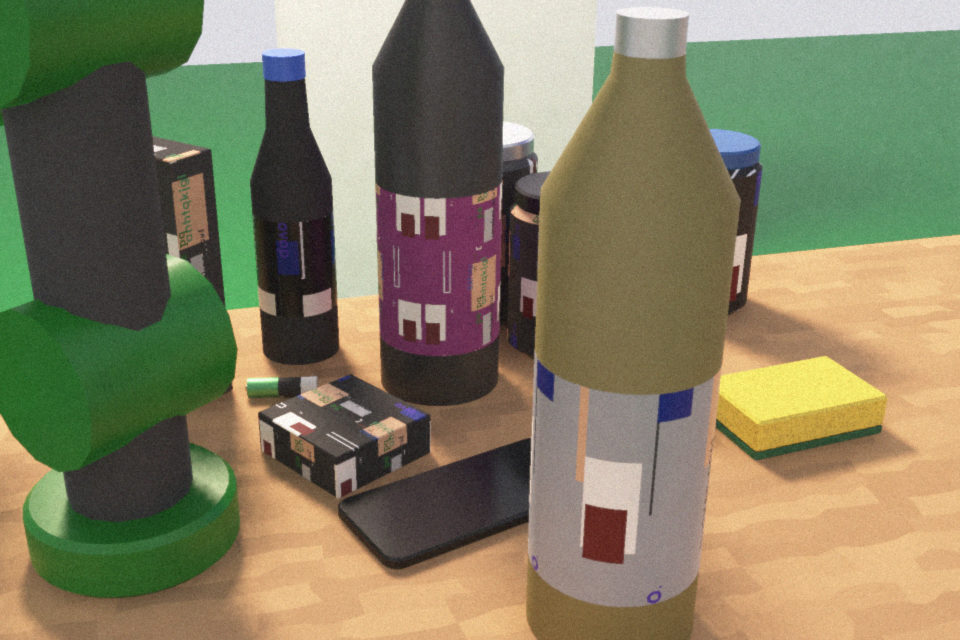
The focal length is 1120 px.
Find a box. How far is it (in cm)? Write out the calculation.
Position in the image: (344, 434)
Endpoints: (280, 462), (415, 407)
Size in pixels = √((415 − 280)² + (462 − 407)²) = 146 px
Real size ≈ 9.4 cm
Depth = focal length × real size / size in pixels = 1120 × 9.4 / 146 = 72.1 cm
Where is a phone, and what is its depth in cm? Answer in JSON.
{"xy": [443, 506], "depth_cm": 66.8}
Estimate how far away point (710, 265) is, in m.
0.47
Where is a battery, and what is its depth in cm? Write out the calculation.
Position in the image: (280, 386)
Endpoints: (246, 388), (317, 386)
Size in pixels = √((317 − 246)² + (388 − 386)²) = 71 px
Real size ≈ 5.0 cm
Depth = focal length × real size / size in pixels = 1120 × 5.0 / 71 = 78.9 cm
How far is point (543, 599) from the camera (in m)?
0.56
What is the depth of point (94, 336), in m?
0.55
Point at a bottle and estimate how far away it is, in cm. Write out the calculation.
Position in the image: (628, 349)
Endpoints: (536, 321), (725, 328)
Size in pixels = √((725 − 536)² + (328 − 321)²) = 189 px
Real size ≈ 8.4 cm
Depth = focal length × real size / size in pixels = 1120 × 8.4 / 189 = 49.8 cm
